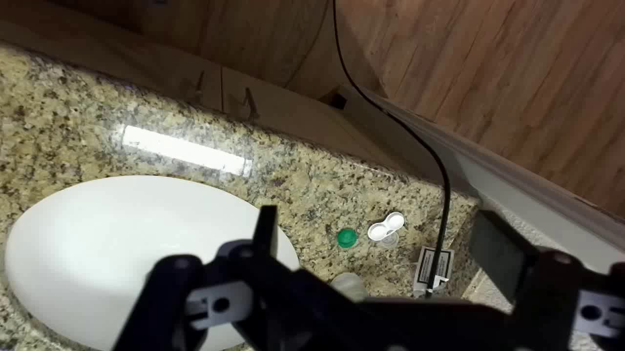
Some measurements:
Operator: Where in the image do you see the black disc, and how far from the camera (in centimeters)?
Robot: I can't spot any black disc.
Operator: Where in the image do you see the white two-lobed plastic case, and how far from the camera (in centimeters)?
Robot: (385, 227), 60.4cm
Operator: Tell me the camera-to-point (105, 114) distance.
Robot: 42.6cm
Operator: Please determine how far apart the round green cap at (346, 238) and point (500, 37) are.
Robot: 127.7cm
